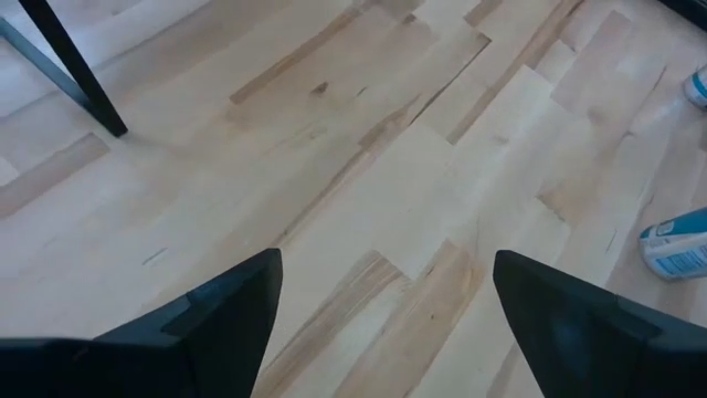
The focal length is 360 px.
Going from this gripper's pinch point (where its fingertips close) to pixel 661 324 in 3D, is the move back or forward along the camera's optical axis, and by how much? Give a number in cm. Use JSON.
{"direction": "back", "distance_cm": 4.7}

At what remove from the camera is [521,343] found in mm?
93

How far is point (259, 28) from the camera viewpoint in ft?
1.135

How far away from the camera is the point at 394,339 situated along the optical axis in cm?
25.9

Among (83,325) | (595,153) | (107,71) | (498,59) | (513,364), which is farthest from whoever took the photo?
(498,59)

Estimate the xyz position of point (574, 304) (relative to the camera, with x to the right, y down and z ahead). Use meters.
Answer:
(0.045, 0.021, 0.073)

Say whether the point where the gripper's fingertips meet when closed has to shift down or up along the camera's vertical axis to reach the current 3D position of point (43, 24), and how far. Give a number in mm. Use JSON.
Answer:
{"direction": "up", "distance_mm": 112}

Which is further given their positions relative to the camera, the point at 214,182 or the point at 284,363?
the point at 214,182

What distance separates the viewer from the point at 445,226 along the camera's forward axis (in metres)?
0.303

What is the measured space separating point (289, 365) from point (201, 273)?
0.289 ft

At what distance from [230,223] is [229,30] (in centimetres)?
19.5

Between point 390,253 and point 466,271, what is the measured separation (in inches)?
2.54

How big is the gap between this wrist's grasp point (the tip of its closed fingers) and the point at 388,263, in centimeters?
17.3

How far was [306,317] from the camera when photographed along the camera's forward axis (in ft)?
0.831

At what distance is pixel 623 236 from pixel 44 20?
1.497 feet

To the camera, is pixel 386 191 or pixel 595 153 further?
pixel 595 153

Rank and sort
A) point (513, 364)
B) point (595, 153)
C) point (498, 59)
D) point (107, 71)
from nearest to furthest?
1. point (513, 364)
2. point (107, 71)
3. point (595, 153)
4. point (498, 59)

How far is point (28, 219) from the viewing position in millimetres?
243

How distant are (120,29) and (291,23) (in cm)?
15.2

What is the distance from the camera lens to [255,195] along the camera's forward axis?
0.281 meters

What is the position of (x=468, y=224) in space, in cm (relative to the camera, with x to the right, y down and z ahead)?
(9.6, 1.9, 30.7)

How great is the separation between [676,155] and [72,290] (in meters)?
0.572

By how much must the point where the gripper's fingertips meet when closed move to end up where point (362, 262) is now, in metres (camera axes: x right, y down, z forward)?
(-0.005, 0.027, 0.167)

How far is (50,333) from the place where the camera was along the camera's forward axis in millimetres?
221

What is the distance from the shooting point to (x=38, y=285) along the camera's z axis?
0.752 feet

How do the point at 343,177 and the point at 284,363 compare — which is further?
the point at 343,177

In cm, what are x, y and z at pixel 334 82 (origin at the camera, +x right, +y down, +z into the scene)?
(-2.1, -11.4, 33.8)
